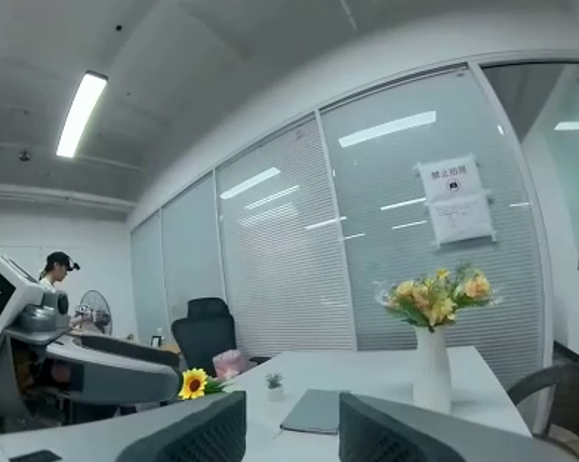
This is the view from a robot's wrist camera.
| sensor-to-pixel x=225, y=150 distance (inches) | 81 |
| pixel x=442, y=190 depth estimate (inches) | 43 |
| relative depth pixel x=96, y=218 wrt pixel x=477, y=154 (inches) | 67 |
